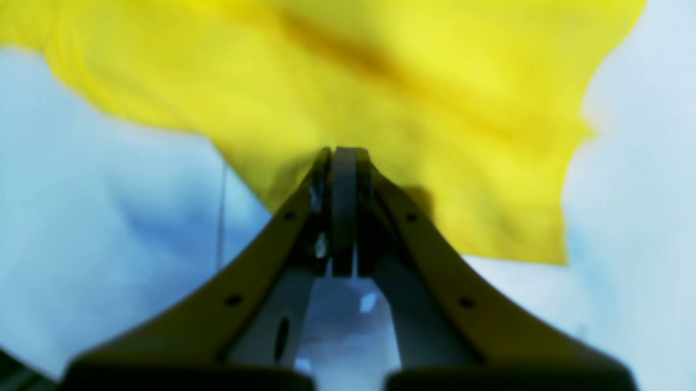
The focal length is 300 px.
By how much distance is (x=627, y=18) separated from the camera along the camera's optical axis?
99 millimetres

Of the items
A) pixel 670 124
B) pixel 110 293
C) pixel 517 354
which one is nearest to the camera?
pixel 517 354

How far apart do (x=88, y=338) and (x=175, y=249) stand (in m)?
0.073

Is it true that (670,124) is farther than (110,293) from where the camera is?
No

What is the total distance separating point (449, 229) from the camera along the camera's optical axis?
0.401 ft

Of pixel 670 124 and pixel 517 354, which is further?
pixel 670 124

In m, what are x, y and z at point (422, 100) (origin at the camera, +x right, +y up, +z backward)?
(0.028, 0.036, -0.114)

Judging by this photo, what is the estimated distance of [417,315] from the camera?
68mm

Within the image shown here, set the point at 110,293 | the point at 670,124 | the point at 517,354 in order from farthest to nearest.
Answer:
the point at 110,293
the point at 670,124
the point at 517,354

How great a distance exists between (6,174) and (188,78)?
10.2 cm

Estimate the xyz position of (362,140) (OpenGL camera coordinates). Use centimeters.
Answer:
(0.6, 2.3, -12.1)

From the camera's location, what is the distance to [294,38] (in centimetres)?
11.5

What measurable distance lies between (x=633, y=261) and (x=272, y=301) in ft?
0.450

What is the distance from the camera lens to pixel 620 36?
10.1cm

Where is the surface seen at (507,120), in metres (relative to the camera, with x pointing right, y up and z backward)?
(0.059, 0.028, -0.111)

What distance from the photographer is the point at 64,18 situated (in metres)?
0.121

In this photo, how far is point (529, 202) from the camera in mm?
116

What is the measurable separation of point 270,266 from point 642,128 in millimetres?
135

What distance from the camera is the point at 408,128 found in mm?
117

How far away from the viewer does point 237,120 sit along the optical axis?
12.3cm

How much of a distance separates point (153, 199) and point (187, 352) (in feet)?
0.357

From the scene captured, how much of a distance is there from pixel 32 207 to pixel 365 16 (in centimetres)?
17.4
